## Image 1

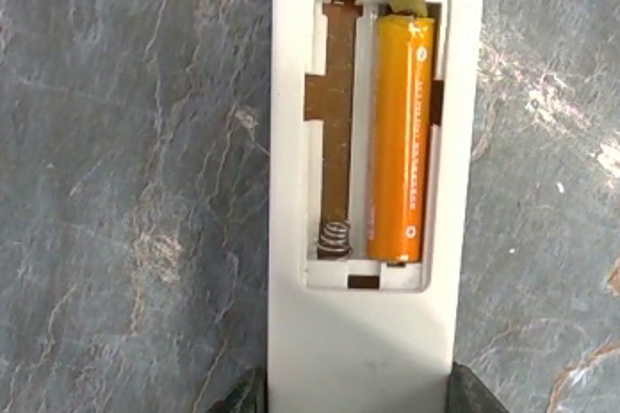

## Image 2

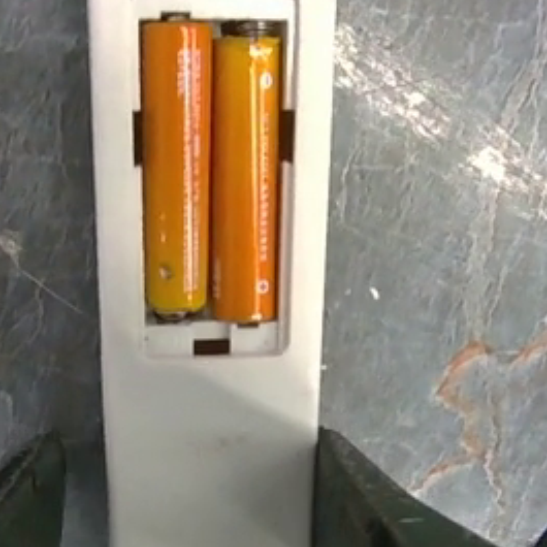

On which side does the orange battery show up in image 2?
left

